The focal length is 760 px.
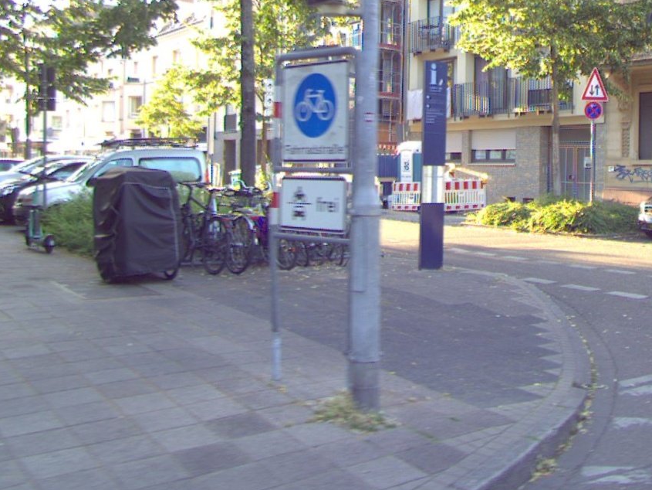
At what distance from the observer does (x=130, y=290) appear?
8327 mm

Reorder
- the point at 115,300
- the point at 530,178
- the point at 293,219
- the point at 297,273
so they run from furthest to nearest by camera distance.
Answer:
the point at 530,178 → the point at 297,273 → the point at 115,300 → the point at 293,219

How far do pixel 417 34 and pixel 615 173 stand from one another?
37.6 ft

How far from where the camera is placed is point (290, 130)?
474 cm

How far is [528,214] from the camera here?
711 inches

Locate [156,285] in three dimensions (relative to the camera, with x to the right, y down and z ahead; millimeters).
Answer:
(-1817, 402, 8625)

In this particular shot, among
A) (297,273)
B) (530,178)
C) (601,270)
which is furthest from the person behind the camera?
(530,178)

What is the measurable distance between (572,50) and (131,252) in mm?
12939

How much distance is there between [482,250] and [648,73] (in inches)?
507

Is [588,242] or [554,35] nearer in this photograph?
[588,242]

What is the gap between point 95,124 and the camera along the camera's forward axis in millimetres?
66235

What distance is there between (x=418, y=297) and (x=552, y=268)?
359 centimetres

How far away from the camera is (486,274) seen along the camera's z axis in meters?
9.60

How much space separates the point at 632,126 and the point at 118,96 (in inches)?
1976

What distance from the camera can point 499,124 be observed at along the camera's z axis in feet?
92.4

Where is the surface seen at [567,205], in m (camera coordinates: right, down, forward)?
(5.59, -0.85, 17.05)

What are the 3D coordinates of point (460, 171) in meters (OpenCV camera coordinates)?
(5.41, -2.82, 29.97)

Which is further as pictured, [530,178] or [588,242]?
[530,178]

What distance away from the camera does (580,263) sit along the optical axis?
37.6ft

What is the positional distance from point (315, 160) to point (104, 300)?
12.2 feet

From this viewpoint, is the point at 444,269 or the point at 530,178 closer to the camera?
the point at 444,269

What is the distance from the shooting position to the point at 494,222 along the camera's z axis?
61.3ft

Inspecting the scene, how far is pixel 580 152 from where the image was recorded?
25.4 meters
